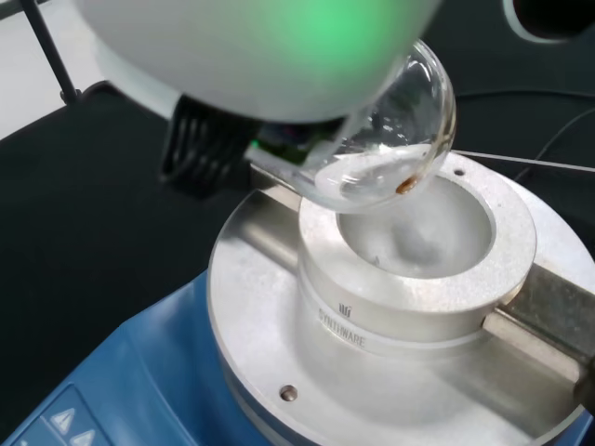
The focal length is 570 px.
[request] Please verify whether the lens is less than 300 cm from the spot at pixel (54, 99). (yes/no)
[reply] yes
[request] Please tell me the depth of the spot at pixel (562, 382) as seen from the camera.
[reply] The spot at pixel (562, 382) sits about 18 cm away.
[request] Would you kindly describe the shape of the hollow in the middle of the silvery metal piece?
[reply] Round and bowl-like.
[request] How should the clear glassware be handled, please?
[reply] Hold it gently but securely, and avoid knocking it against the metal.
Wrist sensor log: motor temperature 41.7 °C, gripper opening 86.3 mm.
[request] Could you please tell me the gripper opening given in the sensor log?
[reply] 86.3 mm
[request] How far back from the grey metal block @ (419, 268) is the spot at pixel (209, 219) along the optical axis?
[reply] The spot at pixel (209, 219) sits 15 cm further back.
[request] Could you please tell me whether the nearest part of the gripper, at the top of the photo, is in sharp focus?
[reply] No, it's blurry.
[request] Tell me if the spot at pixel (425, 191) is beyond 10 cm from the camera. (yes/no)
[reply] yes
